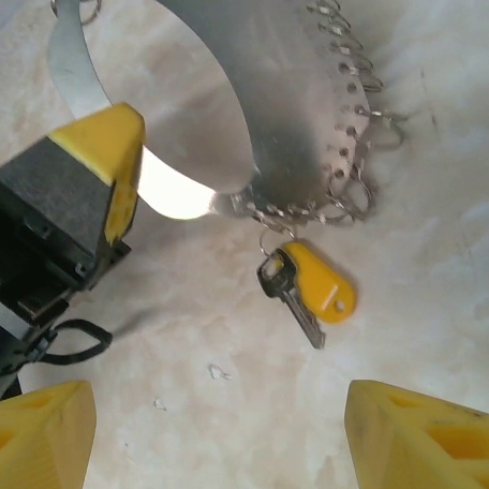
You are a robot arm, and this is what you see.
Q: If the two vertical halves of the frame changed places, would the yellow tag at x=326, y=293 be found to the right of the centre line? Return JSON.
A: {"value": "no"}
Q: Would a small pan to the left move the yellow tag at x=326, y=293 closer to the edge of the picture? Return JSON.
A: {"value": "yes"}
